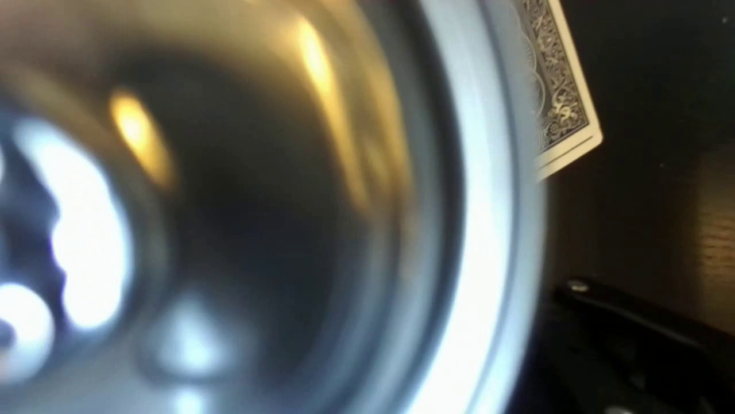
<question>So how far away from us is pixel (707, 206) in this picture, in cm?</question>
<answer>~21.0 centimeters</answer>
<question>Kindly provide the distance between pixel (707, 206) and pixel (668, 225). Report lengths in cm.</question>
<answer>~2.5 centimeters</answer>
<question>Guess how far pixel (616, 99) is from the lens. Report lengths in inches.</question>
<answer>~7.5 inches</answer>
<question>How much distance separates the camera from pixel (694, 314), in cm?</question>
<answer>~21.7 centimeters</answer>
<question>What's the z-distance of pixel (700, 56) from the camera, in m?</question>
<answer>~0.198 meters</answer>
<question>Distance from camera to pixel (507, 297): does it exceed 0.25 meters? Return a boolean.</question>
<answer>False</answer>
